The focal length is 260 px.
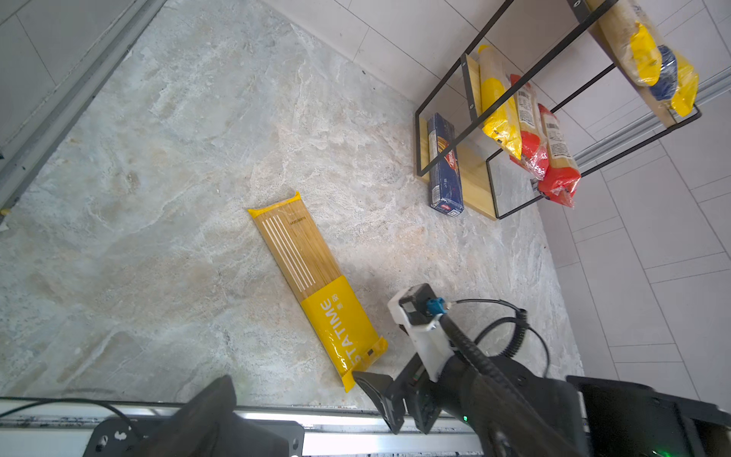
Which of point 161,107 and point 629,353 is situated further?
point 629,353

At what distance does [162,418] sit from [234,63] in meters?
0.498

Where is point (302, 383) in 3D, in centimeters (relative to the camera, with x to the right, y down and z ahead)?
(-7.0, 17.6, 33.2)

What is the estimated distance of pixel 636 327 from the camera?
2.208ft

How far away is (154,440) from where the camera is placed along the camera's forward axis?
2.37 inches

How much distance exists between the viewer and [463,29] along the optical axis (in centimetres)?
62.0

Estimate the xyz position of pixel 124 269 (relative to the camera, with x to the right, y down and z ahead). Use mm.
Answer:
(-257, 32, 283)

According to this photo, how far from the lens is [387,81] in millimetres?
714

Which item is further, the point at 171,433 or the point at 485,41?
the point at 485,41

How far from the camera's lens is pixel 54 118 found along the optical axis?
0.301 m

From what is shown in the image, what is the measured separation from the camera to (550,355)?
2.072 ft

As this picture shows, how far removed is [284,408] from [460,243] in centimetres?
48.2

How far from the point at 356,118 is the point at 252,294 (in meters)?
0.419

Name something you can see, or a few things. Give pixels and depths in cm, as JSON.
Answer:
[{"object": "loose pack", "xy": [312, 272], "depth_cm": 36.5}]

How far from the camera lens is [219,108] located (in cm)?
40.7

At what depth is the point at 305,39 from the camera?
570mm

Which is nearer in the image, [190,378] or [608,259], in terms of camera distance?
[190,378]

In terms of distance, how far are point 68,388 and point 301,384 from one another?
8.77 inches
